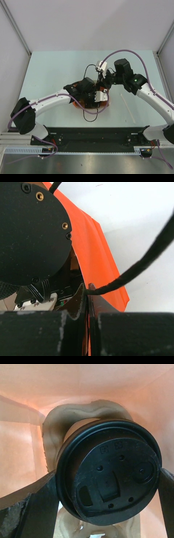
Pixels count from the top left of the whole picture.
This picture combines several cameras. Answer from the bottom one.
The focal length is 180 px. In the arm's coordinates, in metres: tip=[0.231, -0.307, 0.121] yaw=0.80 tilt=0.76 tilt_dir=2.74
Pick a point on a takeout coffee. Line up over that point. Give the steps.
Takeout coffee: pixel (109, 473)
Going straight down, the gripper lands at: (110, 471)
Gap right in the picture ≈ 0.008 m
Gap up in the picture ≈ 0.008 m
Picture right, in the arm's axes = (cos(yaw), sin(yaw)) = (cos(0.80), sin(0.80)) = (0.697, 0.717)
Picture up, in the arm's axes = (-sin(yaw), cos(yaw)) = (-0.717, 0.697)
Move = gap right × picture right + gap up × picture up = 0.008 × (0.697, 0.717) + 0.008 × (-0.717, 0.697) = (0.000, 0.011) m
Target = tip + move = (0.231, -0.307) + (0.000, 0.011) = (0.231, -0.296) m
Length of the move = √(0.000² + 0.011²) = 0.011 m
Already lined up (within 0.02 m)? 0.011 < 0.02, so yes
